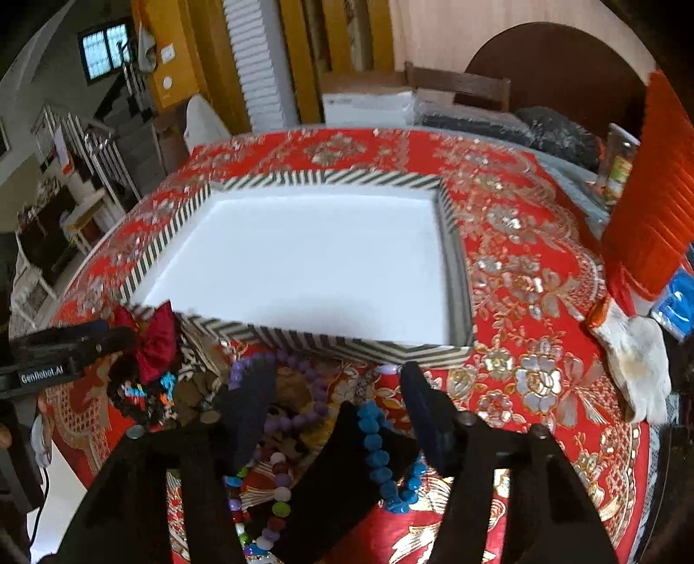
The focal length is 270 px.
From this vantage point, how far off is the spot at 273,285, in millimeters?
242mm
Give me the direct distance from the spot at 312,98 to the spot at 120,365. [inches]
46.7in
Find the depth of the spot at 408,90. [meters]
0.668m
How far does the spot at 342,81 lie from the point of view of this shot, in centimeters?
79.3cm
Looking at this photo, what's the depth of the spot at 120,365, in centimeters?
17.5cm
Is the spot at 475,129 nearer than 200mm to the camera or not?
Nope
